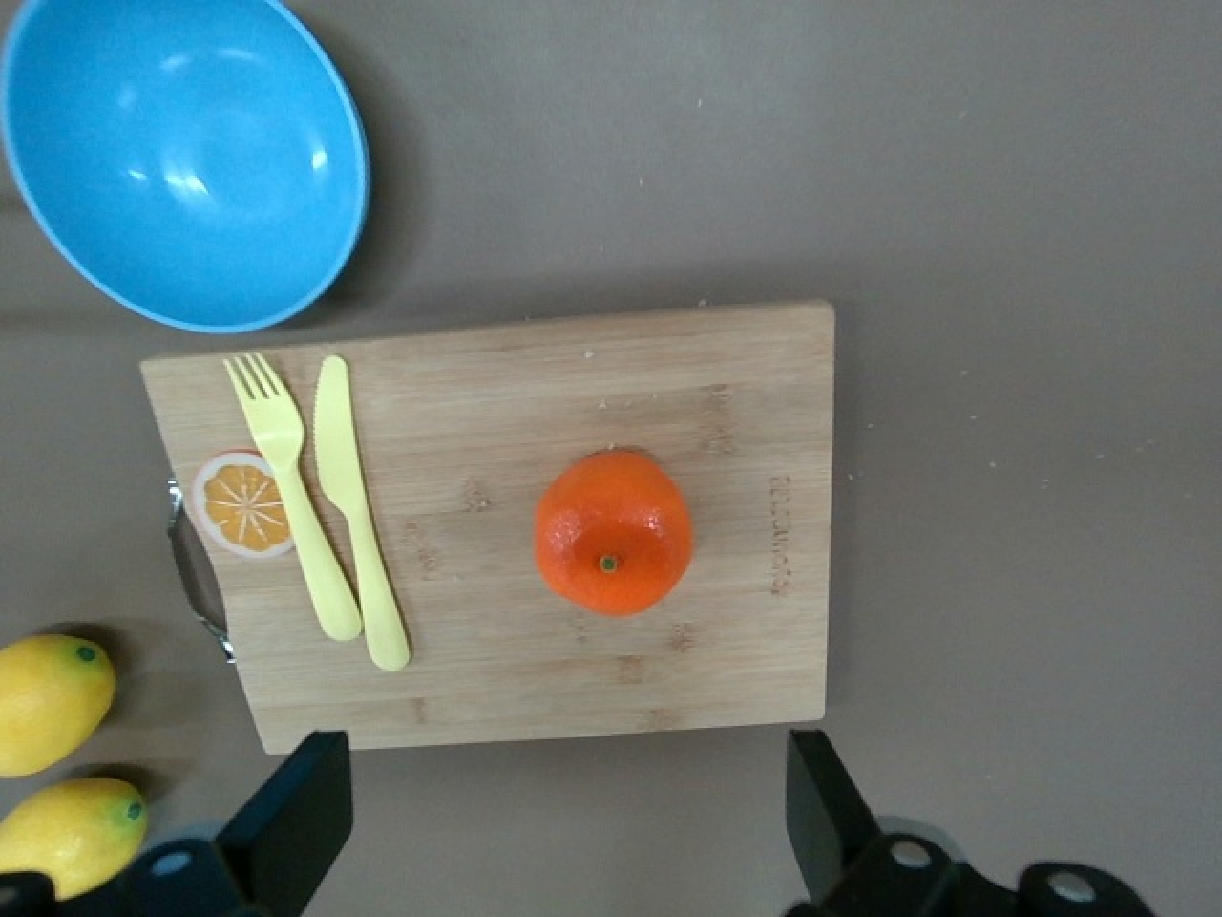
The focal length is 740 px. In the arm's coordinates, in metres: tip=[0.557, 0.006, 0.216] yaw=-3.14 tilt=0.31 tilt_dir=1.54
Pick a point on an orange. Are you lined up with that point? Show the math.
Orange: pixel (613, 524)
Spot straight below the gripper: (599, 425)
Offset right in the image ≈ 0.007 m
Offset up in the image ≈ -0.027 m
Image right, in the arm's axes = (cos(yaw), sin(yaw)) = (cos(-3.14), sin(-3.14)) = (-1.000, -0.002)
Image up, in the arm's axes = (-sin(yaw), cos(yaw)) = (0.002, -1.000)
Move = offset right · image right + offset up · image up = 0.007 · (-1.000, -0.002) + (-0.027) · (0.002, -1.000) = (-0.007, 0.027) m
New position = tip + move = (0.557, 0.006) + (-0.007, 0.027) = (0.550, 0.033) m
Distance to move = √((-0.007)² + 0.027²) = 0.028 m
Lined up (within 0.02 m)? 0.028 ≥ 0.02, so no
